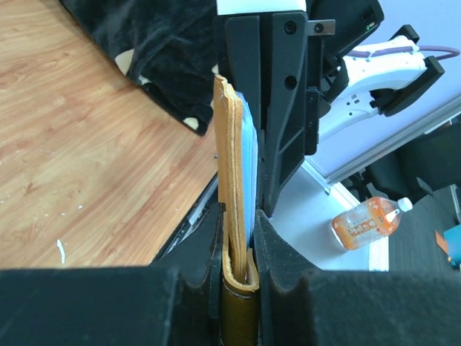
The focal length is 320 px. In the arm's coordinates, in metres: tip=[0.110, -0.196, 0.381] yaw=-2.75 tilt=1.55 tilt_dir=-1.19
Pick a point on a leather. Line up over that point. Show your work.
Leather: at (234, 241)
Where the gripper would land: (62, 339)
Offset right in the image ≈ -0.016 m (measured in the arm's xy plane; from this camera angle, the point appears right of the landing spot)
Offset up in the image ≈ -0.029 m (measured in the arm's xy plane; from this camera angle, the point appears above the landing spot)
Image right, in the arm's axes = (cos(yaw), sin(yaw)) = (cos(-2.75), sin(-2.75)) = (-0.924, -0.382)
Image up, in the arm's axes = (-sin(yaw), cos(yaw)) = (0.382, -0.924)
Move = offset right · image right + offset up · image up = -0.016 · (-0.924, -0.382) + (-0.029) · (0.382, -0.924) = (0.004, 0.033) m
Goal = tip + move = (0.110, -0.196) + (0.004, 0.033) = (0.114, -0.163) m
Length of the move = √(0.004² + 0.033²) = 0.033 m
Lined up before moving (within 0.02 m)? 0.033 ≥ 0.02, so no
